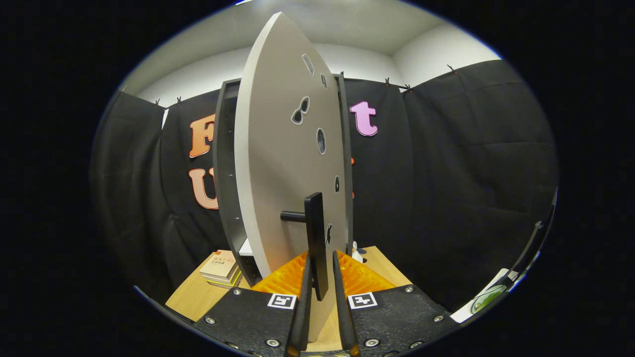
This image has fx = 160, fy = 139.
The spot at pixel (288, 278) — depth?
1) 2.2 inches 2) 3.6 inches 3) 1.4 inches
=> 2
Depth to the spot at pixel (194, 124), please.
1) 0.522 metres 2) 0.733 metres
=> 2
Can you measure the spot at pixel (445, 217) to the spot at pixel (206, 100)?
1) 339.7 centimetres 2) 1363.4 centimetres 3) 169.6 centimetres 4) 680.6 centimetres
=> 3
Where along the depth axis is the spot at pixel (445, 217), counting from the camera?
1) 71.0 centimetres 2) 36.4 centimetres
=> 1
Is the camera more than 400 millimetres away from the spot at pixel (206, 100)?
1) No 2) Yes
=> 2
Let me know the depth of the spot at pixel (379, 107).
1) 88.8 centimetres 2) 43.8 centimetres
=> 1
